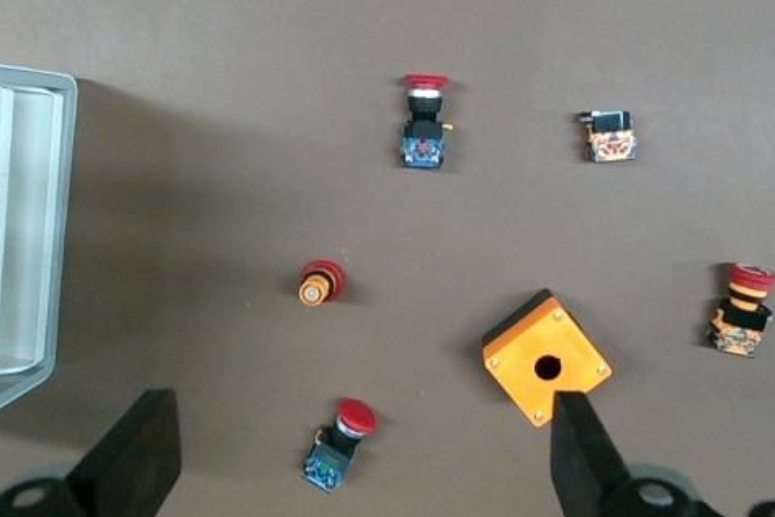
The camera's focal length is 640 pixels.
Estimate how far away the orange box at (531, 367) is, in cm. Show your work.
True size: about 7.8 cm
Edge pixels: (504, 389), (580, 329)
Apparent size = sqrt((580 - 504)^2 + (389 - 329)^2) = 97 px
Distance from the camera = focal length * true size / apparent size = 640 * 7.8 / 97 = 51.5 cm
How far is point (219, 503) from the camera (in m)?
0.602
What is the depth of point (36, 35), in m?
0.560
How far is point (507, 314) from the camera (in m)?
0.568
